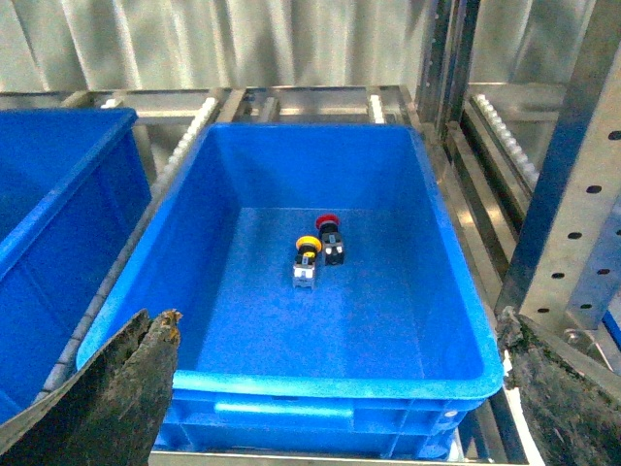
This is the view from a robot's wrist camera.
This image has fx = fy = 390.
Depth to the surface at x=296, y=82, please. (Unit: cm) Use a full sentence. The depth of the surface at x=296, y=82 is 115.6 centimetres.
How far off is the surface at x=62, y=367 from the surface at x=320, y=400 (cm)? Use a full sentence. Going straight from the surface at x=320, y=400 to the surface at x=62, y=367 covers 34.2 centimetres.
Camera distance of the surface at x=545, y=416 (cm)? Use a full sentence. The camera depth at the surface at x=545, y=416 is 8.4 centimetres.
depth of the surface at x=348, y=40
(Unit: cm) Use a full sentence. Along the camera's viewing axis, the surface at x=348, y=40 is 107.5 centimetres out.
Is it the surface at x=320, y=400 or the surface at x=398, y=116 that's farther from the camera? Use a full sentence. Between the surface at x=320, y=400 and the surface at x=398, y=116, the more distant from the lens is the surface at x=398, y=116.
